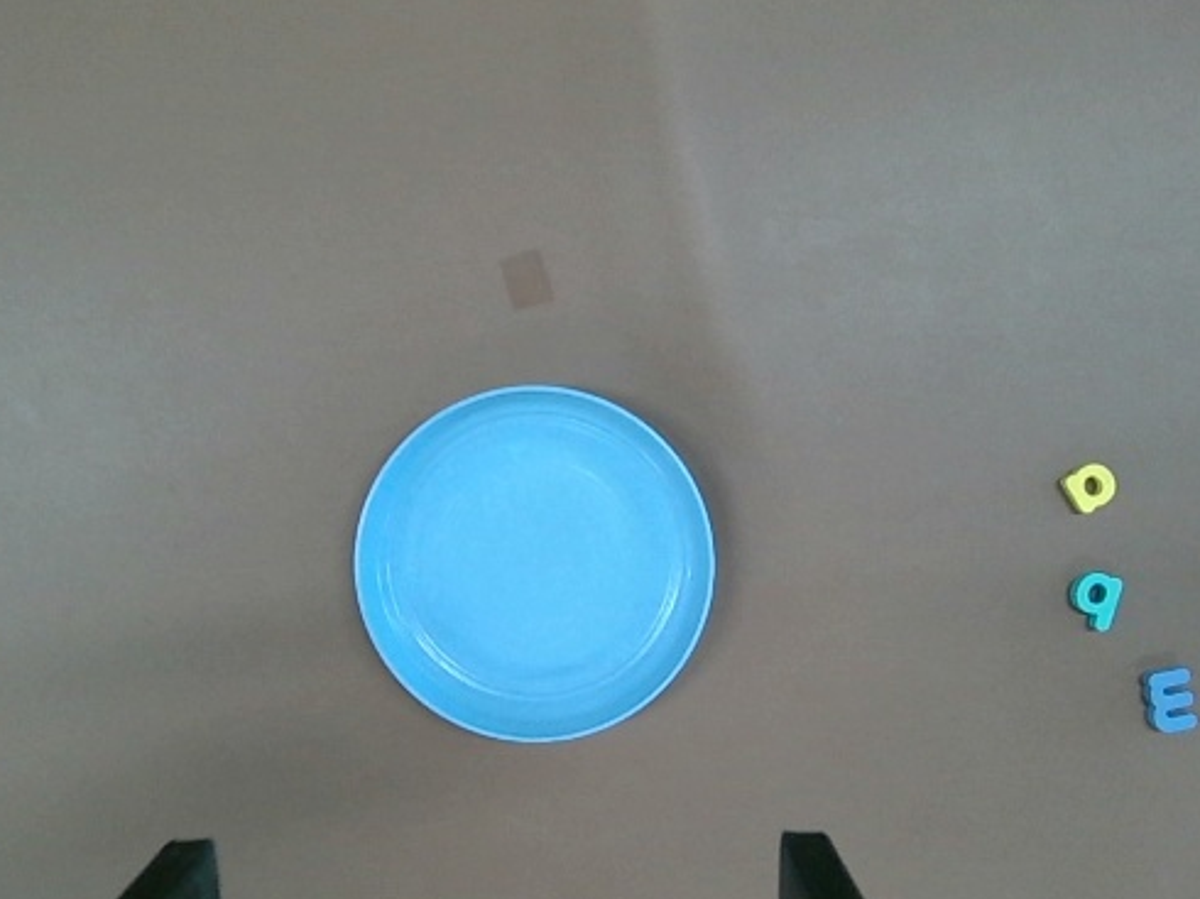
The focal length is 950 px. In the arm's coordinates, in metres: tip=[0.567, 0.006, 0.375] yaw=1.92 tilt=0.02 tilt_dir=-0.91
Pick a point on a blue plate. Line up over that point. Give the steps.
Blue plate: at (532, 564)
Spot straight below the gripper: (560, 542)
Error right in the picture ≈ -0.016 m
Error up in the picture ≈ -0.012 m
Picture right, in the arm's axes = (cos(yaw), sin(yaw)) = (cos(1.92), sin(1.92)) = (-0.342, 0.940)
Picture up, in the arm's axes = (-sin(yaw), cos(yaw)) = (-0.940, -0.342)
Move = error right × picture right + error up × picture up = -0.016 × (-0.342, 0.940) + (-0.012) × (-0.940, -0.342) = (0.017, -0.011) m
Goal = tip + move = (0.567, 0.006) + (0.017, -0.011) = (0.584, -0.005) m
Distance to move = √(0.017² + (-0.011)²) = 0.02025 m
Lined up already (within 0.02 m)? 0.02025 ≥ 0.02, so no
